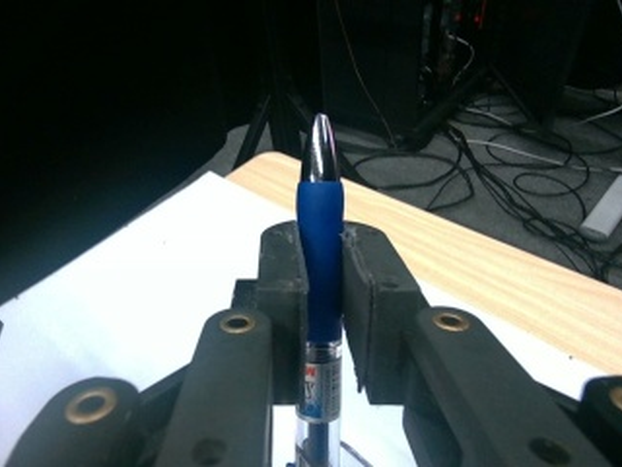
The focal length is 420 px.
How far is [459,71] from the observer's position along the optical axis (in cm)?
184.3

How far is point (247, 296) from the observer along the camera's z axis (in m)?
0.090

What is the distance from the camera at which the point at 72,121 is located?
2.470 feet

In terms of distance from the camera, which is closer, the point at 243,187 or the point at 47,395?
the point at 47,395

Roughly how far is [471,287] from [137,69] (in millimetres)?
762

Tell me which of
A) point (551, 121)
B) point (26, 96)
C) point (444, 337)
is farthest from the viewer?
point (551, 121)

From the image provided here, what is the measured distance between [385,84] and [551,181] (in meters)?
0.650

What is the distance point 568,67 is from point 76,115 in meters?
1.357

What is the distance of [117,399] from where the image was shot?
0.058 metres

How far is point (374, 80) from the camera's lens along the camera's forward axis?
156.4cm

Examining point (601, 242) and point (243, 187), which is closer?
point (243, 187)

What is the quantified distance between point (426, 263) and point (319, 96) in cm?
141.9

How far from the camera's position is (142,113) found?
2.840ft

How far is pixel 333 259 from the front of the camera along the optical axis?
0.337ft

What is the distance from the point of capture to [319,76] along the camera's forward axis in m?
1.634

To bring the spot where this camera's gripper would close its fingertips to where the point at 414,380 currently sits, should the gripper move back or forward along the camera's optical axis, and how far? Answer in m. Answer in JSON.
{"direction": "back", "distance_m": 0.040}

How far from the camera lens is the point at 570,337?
12.92 inches

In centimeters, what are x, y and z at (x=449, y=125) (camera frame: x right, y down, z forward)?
(56.0, -43.8, 174.9)

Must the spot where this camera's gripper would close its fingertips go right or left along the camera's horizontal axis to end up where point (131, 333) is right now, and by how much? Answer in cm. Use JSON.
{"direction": "left", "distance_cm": 15.4}

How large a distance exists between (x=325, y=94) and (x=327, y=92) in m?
0.015

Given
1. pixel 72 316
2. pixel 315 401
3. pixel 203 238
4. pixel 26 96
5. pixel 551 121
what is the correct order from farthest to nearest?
pixel 551 121 → pixel 26 96 → pixel 203 238 → pixel 72 316 → pixel 315 401

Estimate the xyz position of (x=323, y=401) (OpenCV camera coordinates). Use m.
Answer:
(0.003, 0.044, 0.112)

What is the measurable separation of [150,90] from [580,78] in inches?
70.55

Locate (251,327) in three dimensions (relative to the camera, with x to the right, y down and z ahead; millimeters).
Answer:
(-10, 16, 70)

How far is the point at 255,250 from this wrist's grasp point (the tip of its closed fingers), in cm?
30.5

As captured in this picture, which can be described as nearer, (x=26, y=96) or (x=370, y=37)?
(x=26, y=96)

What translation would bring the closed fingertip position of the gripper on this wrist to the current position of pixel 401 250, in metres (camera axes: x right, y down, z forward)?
(0.084, 0.009, 0.297)
